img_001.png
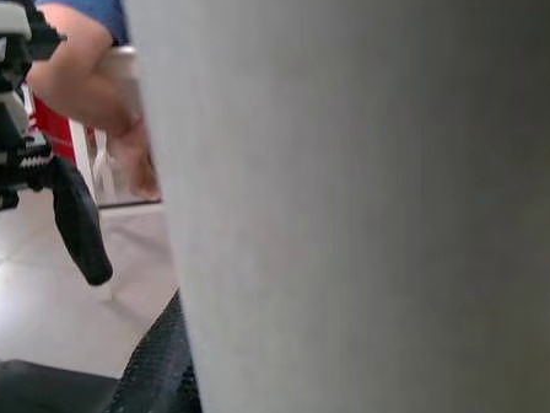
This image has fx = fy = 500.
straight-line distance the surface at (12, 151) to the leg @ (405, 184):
24.5 cm.
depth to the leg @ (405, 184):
4.3 cm.
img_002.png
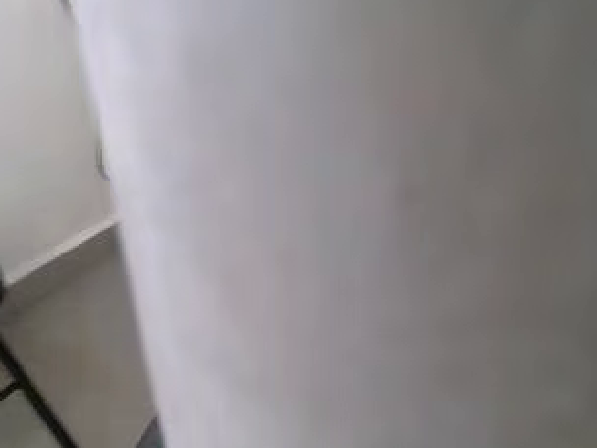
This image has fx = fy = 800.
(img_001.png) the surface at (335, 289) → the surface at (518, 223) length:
1.8 cm.
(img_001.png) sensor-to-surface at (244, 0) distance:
4.2 cm.
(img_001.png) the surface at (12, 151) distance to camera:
24.5 cm.
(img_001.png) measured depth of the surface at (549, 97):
3.9 cm.
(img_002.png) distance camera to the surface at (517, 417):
4.4 cm.
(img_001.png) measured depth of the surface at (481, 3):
3.7 cm.
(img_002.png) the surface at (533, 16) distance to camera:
4.0 cm.
